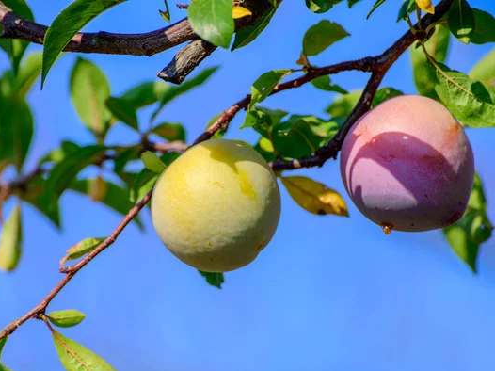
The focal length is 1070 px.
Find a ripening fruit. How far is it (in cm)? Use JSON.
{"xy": [408, 165], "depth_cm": 31.4}
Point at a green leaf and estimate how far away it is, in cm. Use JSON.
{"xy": [471, 227], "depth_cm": 41.3}
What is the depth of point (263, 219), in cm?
32.9
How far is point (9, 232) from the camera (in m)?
0.53
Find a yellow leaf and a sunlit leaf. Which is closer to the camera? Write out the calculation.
Yellow leaf: at (314, 196), depth ≈ 36.3 cm
Sunlit leaf: at (90, 96), depth ≈ 49.8 cm
Depths: 36.3 < 49.8
Closer to the camera: yellow leaf
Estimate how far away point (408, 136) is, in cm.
31.7
